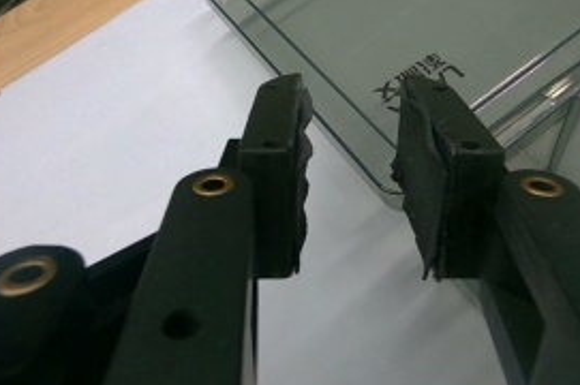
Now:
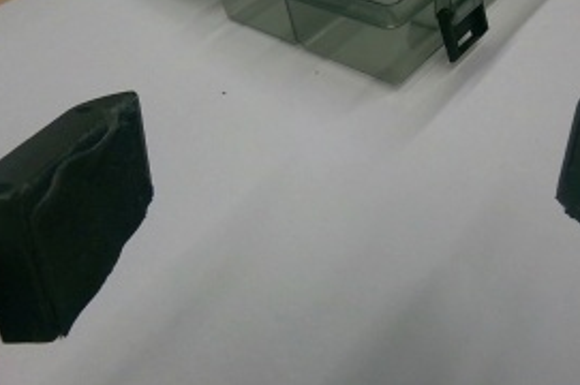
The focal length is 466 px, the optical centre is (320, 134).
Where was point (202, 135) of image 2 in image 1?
out of view
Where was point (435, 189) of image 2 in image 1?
out of view
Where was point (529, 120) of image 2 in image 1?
out of view
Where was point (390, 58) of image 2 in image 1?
out of view
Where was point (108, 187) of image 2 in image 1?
on the gripper
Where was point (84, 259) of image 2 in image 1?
on the gripper
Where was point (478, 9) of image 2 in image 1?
out of view
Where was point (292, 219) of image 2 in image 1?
out of view
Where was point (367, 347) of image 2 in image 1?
out of view
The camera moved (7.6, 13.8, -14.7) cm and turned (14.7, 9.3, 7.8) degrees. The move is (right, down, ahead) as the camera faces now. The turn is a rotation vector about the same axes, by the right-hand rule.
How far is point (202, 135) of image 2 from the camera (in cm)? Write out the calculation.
Match in image 1: out of view, so can't triangulate
Estimated depth ≈ 20.8 cm
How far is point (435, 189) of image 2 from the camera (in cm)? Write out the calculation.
Match in image 1: out of view, so can't triangulate
Estimated depth ≈ 16.7 cm
